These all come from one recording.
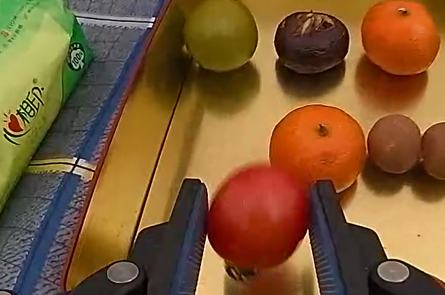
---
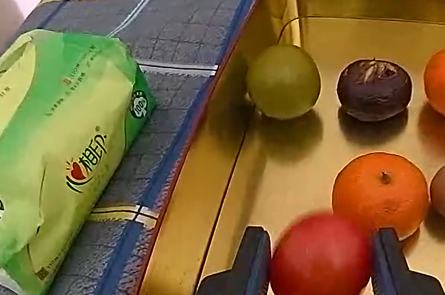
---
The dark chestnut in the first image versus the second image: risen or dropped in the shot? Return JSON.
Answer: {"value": "risen"}
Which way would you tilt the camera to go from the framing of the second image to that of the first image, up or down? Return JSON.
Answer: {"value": "down"}
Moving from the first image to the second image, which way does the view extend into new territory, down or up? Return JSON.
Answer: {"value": "up"}
